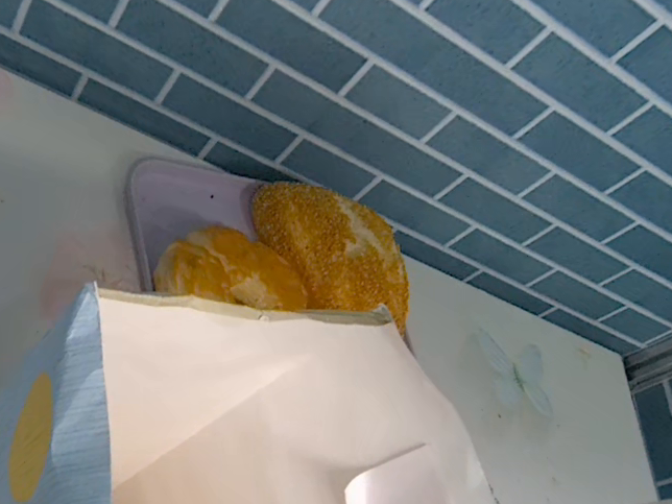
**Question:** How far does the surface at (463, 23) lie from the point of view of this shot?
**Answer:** 59.9 centimetres

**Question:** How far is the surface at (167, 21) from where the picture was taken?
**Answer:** 54.6 centimetres

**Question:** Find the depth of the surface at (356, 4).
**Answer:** 57.0 centimetres

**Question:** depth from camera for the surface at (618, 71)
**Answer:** 65.8 centimetres

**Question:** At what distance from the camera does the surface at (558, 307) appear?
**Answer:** 91.2 centimetres

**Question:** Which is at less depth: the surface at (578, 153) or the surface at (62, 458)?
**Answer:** the surface at (62, 458)

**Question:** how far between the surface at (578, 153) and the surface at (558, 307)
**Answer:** 23.9 centimetres

